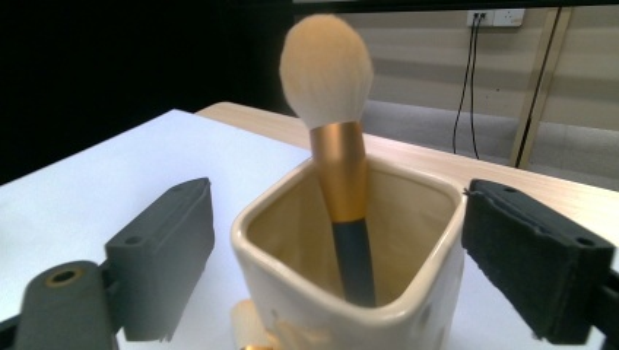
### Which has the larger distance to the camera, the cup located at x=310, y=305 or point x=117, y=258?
cup located at x=310, y=305

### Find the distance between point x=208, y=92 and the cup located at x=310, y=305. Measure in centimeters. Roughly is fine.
123

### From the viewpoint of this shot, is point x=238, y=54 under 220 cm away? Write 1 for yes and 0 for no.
1

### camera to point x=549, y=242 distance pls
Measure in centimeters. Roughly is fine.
6

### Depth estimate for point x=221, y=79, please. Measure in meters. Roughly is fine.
1.26

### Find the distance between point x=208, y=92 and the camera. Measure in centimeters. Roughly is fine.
122

